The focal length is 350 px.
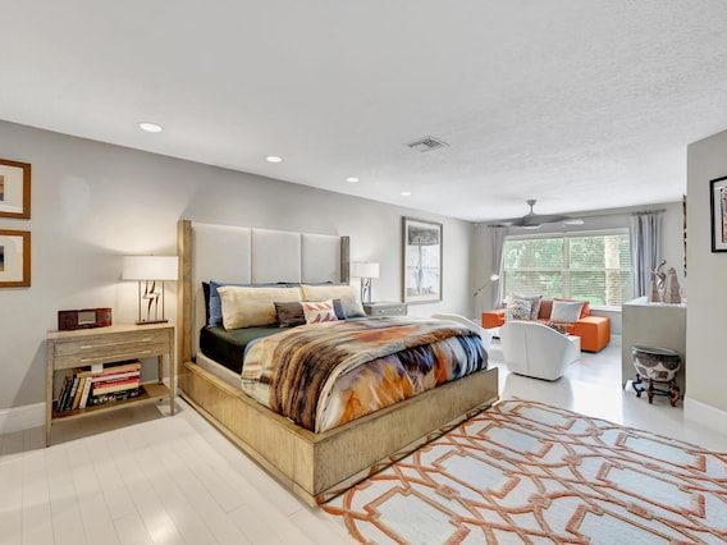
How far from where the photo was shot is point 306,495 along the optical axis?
1.91 metres

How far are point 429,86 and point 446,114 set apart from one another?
0.44m

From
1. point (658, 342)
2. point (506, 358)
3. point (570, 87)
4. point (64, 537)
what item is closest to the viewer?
point (64, 537)

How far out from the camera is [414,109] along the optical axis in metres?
2.48

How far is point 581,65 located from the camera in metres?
1.94

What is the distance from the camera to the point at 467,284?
7.71m

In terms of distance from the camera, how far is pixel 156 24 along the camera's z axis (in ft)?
5.32

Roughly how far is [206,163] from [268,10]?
2519 millimetres

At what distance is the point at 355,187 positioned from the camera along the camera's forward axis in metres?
4.76

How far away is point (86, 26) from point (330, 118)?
1451mm

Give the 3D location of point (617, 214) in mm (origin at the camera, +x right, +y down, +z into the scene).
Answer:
(4389, -1006, 6114)

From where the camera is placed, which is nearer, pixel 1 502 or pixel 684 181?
pixel 1 502

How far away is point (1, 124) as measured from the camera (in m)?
2.69

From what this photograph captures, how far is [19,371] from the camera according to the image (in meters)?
2.75

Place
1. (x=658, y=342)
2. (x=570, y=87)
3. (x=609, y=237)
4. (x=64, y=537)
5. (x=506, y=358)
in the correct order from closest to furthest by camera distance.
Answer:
(x=64, y=537), (x=570, y=87), (x=658, y=342), (x=506, y=358), (x=609, y=237)

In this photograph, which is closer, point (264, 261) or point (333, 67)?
point (333, 67)

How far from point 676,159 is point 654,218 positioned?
8.81 ft

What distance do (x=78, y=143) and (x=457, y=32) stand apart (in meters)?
3.20

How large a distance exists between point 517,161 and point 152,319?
13.0 feet

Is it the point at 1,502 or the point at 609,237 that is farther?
the point at 609,237

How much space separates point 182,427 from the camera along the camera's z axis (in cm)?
284

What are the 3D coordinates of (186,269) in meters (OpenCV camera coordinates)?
(-1.77, -0.03, 3.47)

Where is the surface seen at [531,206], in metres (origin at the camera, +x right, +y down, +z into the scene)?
(2.53, -0.99, 5.31)
